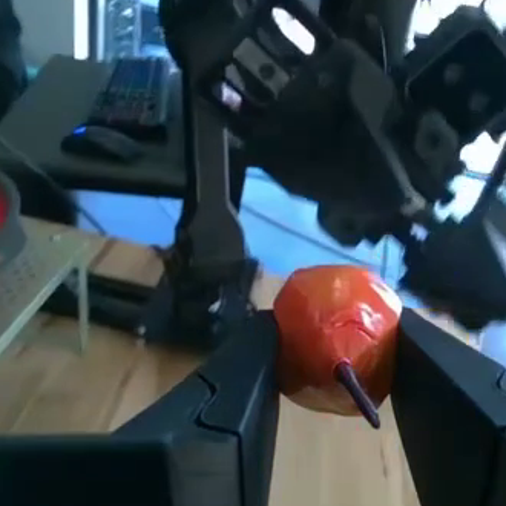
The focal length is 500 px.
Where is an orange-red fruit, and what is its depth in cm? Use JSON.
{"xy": [336, 338], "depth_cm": 8.6}
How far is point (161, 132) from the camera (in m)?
0.952
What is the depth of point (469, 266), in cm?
18.8
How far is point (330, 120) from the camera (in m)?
0.186
